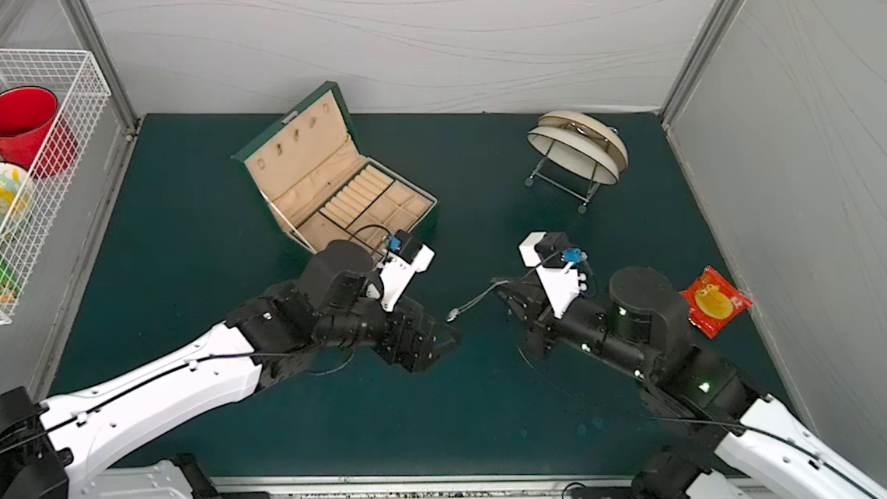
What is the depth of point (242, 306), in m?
0.600
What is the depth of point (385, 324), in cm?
66.6
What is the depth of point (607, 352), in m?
0.612
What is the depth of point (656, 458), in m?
0.700
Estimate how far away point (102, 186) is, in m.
1.180
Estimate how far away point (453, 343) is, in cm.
70.1
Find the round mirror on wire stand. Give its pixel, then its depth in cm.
(581, 154), 94.5 cm
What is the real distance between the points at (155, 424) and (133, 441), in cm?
2.0
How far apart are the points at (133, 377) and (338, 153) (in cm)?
61.9
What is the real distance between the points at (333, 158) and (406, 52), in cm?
28.2
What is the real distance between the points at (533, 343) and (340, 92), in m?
0.555
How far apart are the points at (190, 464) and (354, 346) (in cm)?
24.8
